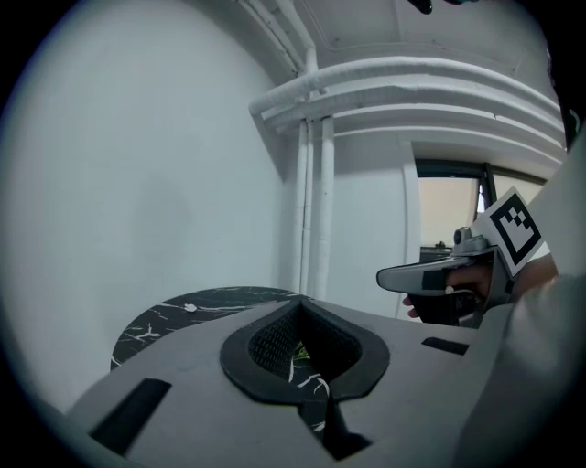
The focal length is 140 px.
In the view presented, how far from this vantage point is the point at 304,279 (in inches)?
36.36

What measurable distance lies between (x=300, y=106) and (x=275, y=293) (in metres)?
1.288

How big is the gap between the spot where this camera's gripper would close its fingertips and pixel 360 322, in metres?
0.053

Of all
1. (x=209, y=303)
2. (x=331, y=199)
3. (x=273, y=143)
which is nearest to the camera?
(x=209, y=303)

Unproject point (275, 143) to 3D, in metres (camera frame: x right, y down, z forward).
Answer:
(-0.182, -0.811, 1.109)

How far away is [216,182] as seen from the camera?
2.269ft

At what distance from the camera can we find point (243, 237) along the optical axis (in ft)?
2.890

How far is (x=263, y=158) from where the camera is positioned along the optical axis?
0.999 m

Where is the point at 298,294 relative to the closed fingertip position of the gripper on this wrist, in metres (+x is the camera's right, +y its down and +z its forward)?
(0.011, 0.278, 0.601)

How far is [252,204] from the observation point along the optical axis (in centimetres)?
93.7

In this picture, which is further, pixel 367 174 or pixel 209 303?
pixel 367 174

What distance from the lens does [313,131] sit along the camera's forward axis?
928mm

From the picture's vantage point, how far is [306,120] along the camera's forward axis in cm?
91.0

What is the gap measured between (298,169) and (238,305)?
0.924m

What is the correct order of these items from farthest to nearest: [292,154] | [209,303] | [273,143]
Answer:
[292,154]
[273,143]
[209,303]

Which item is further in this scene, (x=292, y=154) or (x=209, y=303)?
(x=292, y=154)

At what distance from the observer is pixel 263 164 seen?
39.65 inches

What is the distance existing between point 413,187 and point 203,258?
4.537ft

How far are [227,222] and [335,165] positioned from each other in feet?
3.046

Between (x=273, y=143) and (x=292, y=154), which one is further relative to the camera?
(x=292, y=154)

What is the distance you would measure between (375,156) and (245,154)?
0.962 metres

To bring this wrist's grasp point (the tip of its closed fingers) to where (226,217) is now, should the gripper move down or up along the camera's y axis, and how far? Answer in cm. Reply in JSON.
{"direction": "up", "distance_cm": 15.3}

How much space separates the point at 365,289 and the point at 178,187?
1.301 metres

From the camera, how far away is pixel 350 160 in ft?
3.252

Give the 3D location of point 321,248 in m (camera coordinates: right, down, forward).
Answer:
(0.167, 0.091, 0.859)

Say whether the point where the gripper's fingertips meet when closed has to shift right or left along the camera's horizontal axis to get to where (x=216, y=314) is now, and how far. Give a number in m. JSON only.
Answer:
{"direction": "left", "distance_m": 0.315}

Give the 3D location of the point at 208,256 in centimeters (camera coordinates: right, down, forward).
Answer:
(-47.1, 12.3, 67.2)
